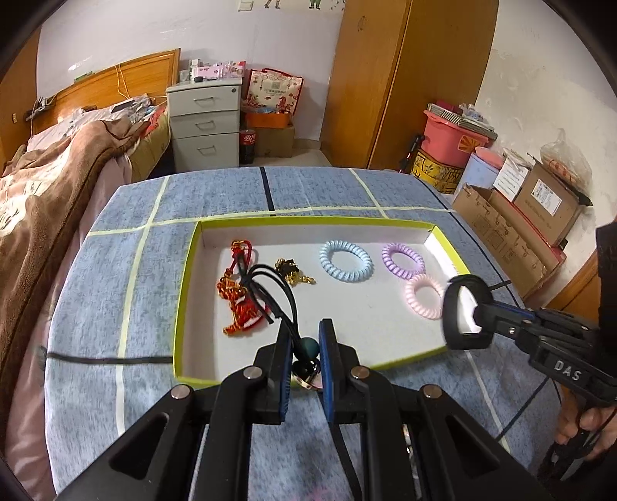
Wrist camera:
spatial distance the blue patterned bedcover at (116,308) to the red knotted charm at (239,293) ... 12.3 centimetres
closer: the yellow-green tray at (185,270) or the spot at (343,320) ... the yellow-green tray at (185,270)
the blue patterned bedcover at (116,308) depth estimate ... 16.5 centimetres
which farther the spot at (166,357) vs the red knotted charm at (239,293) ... the red knotted charm at (239,293)
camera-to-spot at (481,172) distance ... 73.6 centimetres
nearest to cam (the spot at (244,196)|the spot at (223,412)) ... the spot at (223,412)
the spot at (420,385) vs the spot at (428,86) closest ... the spot at (420,385)
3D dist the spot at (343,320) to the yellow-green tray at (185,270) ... 13.6 centimetres
